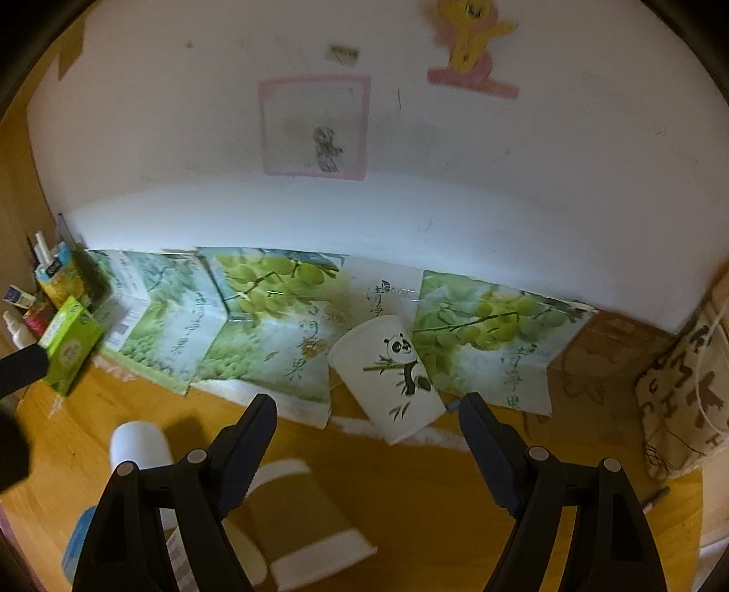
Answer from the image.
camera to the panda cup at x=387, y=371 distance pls Around 19.7 centimeters.
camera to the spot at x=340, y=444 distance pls Around 21.9 centimeters.
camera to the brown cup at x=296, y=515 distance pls Around 13.4 centimeters.
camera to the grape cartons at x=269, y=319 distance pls Around 29.6 centimeters.
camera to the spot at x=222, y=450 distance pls Around 7.5 centimeters.
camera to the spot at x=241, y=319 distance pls Around 29.9 centimeters.
